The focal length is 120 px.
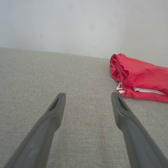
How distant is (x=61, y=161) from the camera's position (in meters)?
0.129

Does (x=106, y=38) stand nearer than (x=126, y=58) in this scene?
No

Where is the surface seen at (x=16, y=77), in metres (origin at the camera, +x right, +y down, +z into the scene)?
(-0.132, -0.011, 0.235)

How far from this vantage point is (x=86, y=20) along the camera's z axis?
47.5cm

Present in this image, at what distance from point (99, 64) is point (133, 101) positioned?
0.164 m

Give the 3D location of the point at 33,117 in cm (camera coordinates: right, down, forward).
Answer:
(-7.4, 4.9, 17.0)

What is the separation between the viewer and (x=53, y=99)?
201mm

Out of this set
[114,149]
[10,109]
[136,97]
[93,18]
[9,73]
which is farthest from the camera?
[93,18]

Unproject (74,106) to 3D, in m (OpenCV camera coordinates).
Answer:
(-0.017, 0.038, 0.192)

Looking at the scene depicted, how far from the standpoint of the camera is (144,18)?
45.8cm

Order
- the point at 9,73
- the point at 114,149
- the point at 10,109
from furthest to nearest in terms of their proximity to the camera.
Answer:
the point at 9,73 → the point at 10,109 → the point at 114,149

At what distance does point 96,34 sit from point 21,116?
44.6 centimetres

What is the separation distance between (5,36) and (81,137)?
567 millimetres

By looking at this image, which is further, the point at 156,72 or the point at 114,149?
the point at 156,72

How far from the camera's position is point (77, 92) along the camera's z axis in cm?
22.0

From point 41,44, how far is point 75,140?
491mm

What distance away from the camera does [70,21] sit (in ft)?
1.572

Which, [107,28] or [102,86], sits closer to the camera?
[102,86]

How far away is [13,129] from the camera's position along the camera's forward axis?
153 mm

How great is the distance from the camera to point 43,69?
27.3 centimetres

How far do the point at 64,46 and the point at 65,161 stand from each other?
48.5 cm

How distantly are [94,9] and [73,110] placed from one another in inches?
16.81

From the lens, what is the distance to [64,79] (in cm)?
24.9
